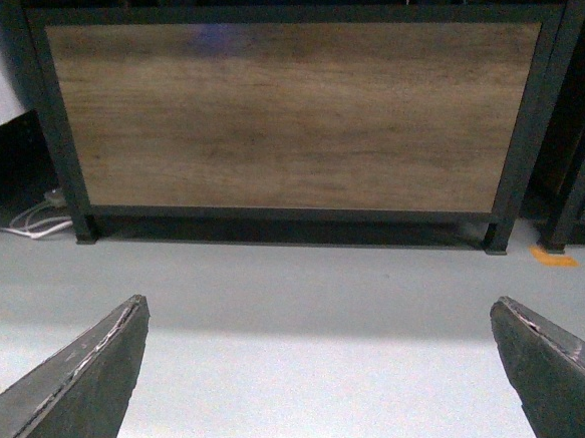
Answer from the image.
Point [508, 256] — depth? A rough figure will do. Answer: The camera is 98 cm from point [508, 256].
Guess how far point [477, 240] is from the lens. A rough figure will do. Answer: Estimated at 103 cm.
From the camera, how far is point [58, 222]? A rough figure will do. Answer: 112 cm or so.
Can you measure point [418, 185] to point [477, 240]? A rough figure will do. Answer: About 27 cm, straight-line.
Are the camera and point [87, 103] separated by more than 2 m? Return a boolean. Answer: False
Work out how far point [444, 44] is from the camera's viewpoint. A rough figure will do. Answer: 75 cm, roughly.
